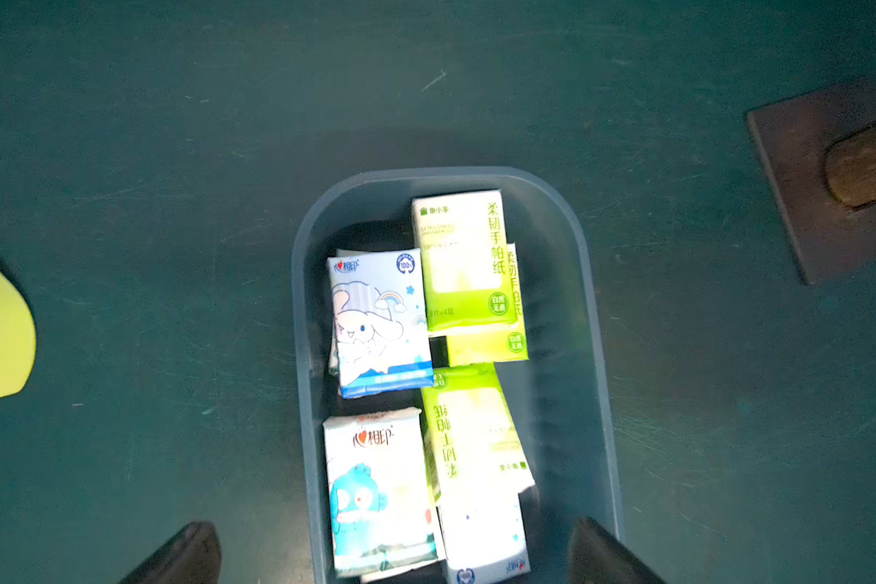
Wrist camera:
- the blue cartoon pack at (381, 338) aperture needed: 5.2 centimetres
